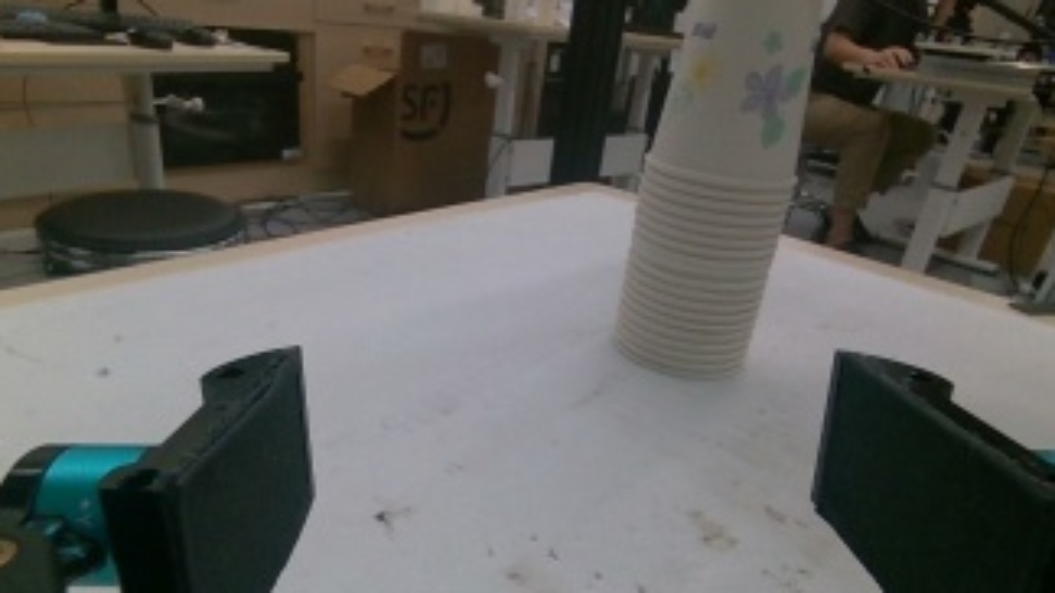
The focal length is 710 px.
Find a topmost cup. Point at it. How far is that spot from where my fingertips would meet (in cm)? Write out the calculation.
Where the fingertips would meet: pixel (561, 431), depth ~ 11.4 cm
Topmost cup: pixel (727, 131), depth ~ 31.1 cm
Forward = object depth - fingertip depth = 31.1 - 11.4 = 19.7 cm
Right of the fingertips ~ 9.0 cm
Down from the fingertips ~ -11.9 cm
Total distance = sqrt(forward**2 + right**2 + down**2) = sqrt(19.7**2 + 9.0**2 + (-11.9)**2) = 24.7 cm
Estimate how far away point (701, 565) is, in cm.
23.6
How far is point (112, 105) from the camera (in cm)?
194.2
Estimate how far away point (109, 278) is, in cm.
39.9
